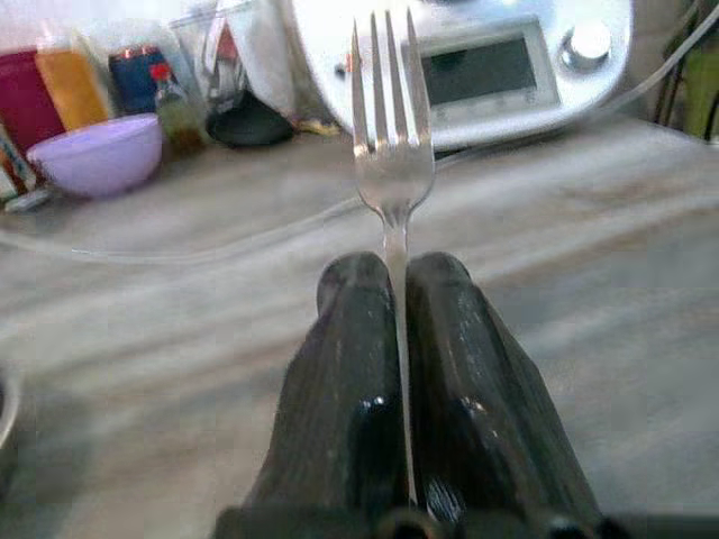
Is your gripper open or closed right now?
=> Closed, on a fork
Estimate the distance that separates point (170, 450) and the silver fork near (392, 146).
=> About 5.8 inches.
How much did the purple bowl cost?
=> I can't tell the bowl's price from what I see.
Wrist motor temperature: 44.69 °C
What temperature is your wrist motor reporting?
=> My wrist motor is reporting 44.69 °C.
What's the distance to point (688, 476) from the camera position?
=> About 5.3 inches.
From the camera, how far is the silver fork near (392, 146)?
=> About 4.8 inches.
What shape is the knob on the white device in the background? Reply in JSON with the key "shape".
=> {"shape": "round"}
